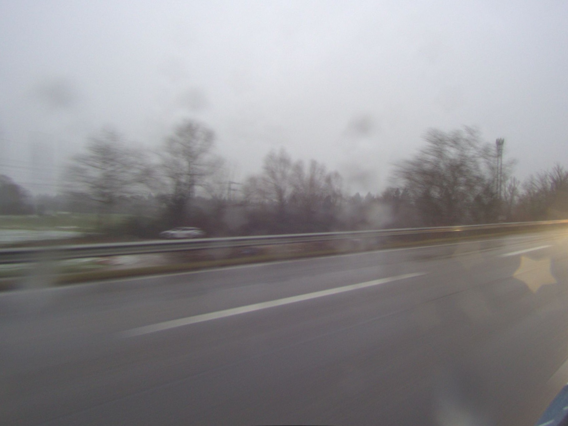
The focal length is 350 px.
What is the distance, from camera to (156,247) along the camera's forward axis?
30.8ft

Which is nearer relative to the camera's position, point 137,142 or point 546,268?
point 546,268

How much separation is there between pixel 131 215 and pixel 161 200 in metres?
4.60

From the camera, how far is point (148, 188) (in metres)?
42.5

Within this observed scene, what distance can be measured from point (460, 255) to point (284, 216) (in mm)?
54266

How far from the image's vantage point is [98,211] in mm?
40946

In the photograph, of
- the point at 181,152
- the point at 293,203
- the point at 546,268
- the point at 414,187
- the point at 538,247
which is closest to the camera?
the point at 546,268

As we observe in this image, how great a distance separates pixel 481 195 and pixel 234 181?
34.7 m

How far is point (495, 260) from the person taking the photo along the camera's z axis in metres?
10.6

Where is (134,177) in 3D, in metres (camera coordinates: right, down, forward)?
(-17.24, -3.96, 41.13)

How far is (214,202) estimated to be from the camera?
180ft

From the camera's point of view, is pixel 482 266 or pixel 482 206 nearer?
pixel 482 266

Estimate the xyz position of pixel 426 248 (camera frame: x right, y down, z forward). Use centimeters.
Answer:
(592, 143, 1443)

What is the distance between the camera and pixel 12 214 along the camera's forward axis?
3396cm

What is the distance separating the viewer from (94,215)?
42590 mm

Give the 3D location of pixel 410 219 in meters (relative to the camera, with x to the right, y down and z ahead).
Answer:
(10.22, 0.49, 28.09)

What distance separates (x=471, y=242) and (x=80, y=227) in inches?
1586

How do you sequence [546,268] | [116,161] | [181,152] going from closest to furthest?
[546,268], [116,161], [181,152]

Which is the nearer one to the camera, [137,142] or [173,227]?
[173,227]

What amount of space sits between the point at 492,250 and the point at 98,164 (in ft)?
135

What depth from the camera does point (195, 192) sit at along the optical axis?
51.4m

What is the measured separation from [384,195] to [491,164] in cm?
1059

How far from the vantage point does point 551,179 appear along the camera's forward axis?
50087 mm
